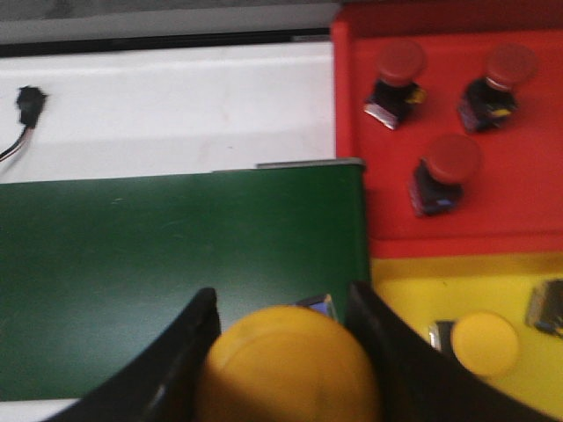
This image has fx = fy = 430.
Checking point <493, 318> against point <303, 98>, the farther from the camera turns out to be point <303, 98>.
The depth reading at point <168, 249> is 296 millimeters.
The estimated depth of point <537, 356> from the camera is 317 millimeters.
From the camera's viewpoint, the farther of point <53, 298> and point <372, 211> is point <372, 211>.
